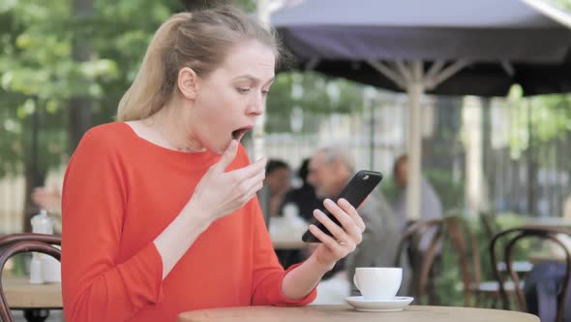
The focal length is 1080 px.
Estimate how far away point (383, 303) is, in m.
2.709
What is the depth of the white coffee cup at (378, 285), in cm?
277.7
